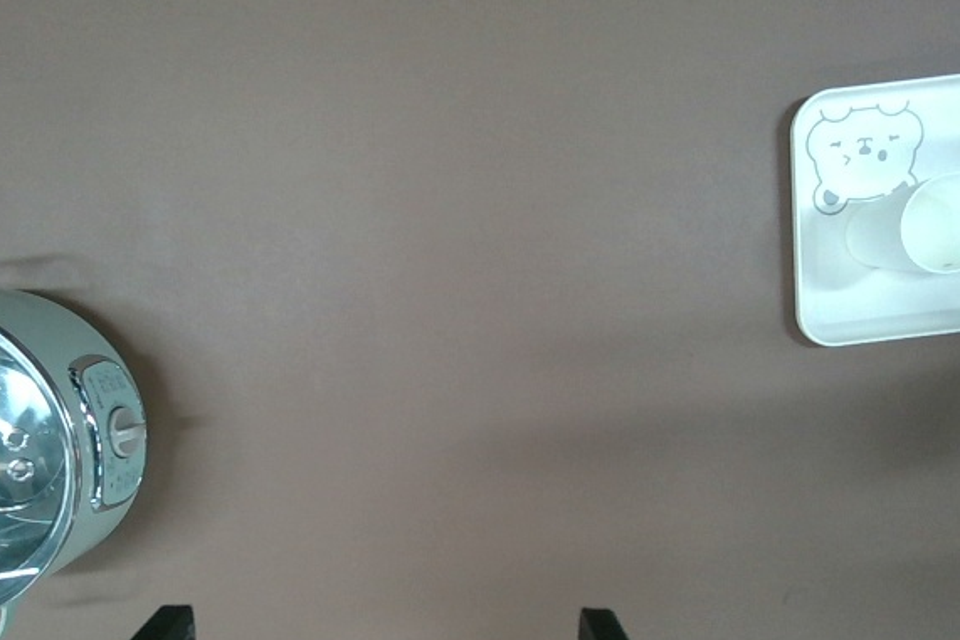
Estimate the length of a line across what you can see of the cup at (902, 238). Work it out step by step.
Actual size ~ 6.6 cm
Opposite edges: (902, 187), (902, 269)
Size in the image = 269 - 187 = 82 px
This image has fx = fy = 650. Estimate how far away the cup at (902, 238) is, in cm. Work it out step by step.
Distance = focal length * actual size / size in the image = 650 * 6.6 / 82 = 52.3 cm
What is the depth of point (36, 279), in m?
0.575
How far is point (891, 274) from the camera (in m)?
0.582
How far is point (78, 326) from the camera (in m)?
0.534
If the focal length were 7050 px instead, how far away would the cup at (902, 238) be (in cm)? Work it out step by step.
Distance = focal length * actual size / size in the image = 7050 * 6.6 / 82 = 567.4 cm
